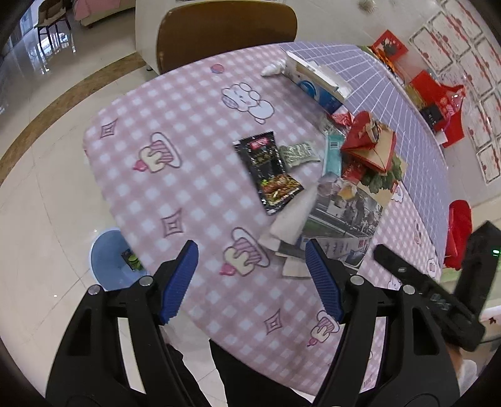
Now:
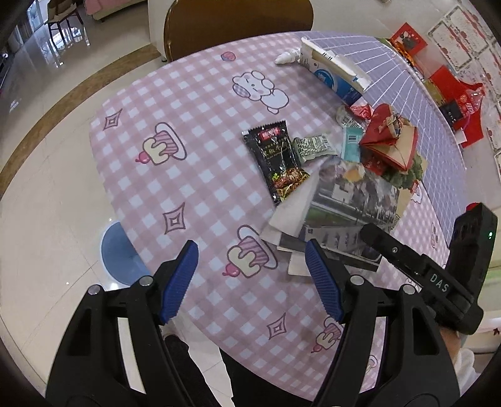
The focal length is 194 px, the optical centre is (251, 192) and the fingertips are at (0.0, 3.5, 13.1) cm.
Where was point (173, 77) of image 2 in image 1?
[166, 88]
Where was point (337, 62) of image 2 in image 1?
[320, 74]
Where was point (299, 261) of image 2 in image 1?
[294, 265]
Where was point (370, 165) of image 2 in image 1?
[351, 168]
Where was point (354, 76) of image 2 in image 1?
[336, 87]
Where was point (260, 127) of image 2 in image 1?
[250, 137]
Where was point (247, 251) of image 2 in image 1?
[241, 252]
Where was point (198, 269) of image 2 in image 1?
[198, 269]
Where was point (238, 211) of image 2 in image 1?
[231, 215]
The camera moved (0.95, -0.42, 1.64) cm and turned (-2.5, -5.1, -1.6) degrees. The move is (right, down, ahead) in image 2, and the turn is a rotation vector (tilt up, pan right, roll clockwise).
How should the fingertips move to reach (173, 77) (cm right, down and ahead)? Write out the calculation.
In image 1: (166, 88)
Lens distortion: significant, but it mostly cancels in the depth
Corrected for the turn = (166, 88) rotated by (2.5, 5.1, 1.6) degrees = (187, 79)
Parallax in x = 187 - 173 = 14 px
Pixels from centre = 187 - 251 = -64 px
Depth = (focal length * move right - pixels from centre * move ahead) / parallax = (194 * 0.95 - (-64) * 1.64) / 14 = (184.3 - (-104.96)) / 14 = 289.26 / 14 = 20.7 cm
Right of the camera ≈ -10.3 cm
Down from the camera ≈ -15.2 cm
From the fingertips = (right, down, depth) - fingertips = (-10.3, -15.2, 20.7) - (0.0, 3.5, 13.1) = (-10.3, -18.7, 7.6) cm
Would closing now pinch that exact spot? no
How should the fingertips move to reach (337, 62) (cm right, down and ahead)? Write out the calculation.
In image 1: (320, 74)
Lens distortion: too large to triangulate
Estimated depth ≈ 20.4 cm
Right of the camera ≈ 11.9 cm
Down from the camera ≈ -18.1 cm
From the fingertips = (right, down, depth) - fingertips = (11.9, -18.1, 20.4) - (0.0, 3.5, 13.1) = (11.9, -21.6, 7.3) cm
Would closing now pinch that exact spot? no
